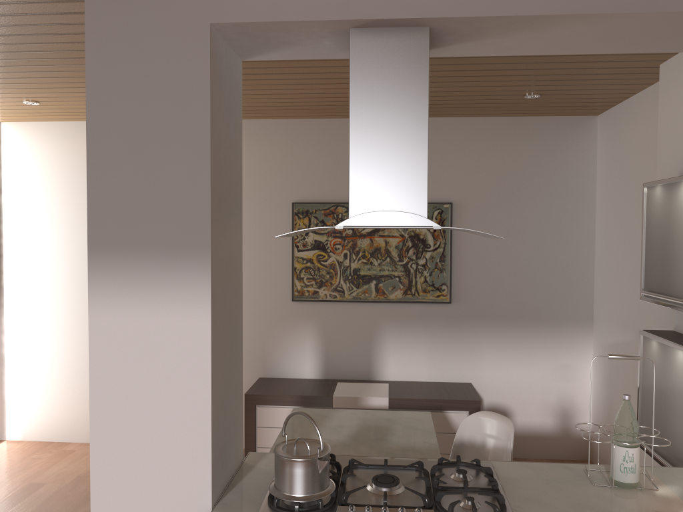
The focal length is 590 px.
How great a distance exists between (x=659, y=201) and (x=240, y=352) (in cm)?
209

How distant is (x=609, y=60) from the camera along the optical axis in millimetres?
3107

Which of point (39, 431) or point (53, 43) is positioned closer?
point (53, 43)

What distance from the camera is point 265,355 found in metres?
4.85

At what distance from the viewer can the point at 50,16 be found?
2.51 m

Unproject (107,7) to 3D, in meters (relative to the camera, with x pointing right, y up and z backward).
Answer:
(-0.73, 0.78, -1.84)

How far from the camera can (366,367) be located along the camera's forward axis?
15.7ft

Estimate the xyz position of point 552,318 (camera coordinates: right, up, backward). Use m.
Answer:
(1.66, -0.49, -4.65)

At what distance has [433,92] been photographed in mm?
3831

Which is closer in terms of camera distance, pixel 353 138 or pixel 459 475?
pixel 353 138

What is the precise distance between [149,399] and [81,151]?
12.0ft

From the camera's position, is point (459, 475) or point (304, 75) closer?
point (459, 475)

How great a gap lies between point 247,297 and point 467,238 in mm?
1838

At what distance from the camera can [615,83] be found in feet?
11.7

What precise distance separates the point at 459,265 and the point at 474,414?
1.72m

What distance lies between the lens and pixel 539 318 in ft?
15.3

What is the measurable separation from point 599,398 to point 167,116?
3.94m

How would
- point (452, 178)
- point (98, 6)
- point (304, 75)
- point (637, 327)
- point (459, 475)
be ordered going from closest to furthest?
point (98, 6)
point (459, 475)
point (304, 75)
point (637, 327)
point (452, 178)

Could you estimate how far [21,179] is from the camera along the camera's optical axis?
16.3 ft

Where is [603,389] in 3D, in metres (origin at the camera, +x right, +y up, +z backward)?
(1.95, -0.99, -4.40)

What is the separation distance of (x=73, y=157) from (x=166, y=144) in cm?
353

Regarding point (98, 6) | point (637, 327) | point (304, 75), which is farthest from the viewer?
point (637, 327)

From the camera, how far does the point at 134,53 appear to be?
184cm
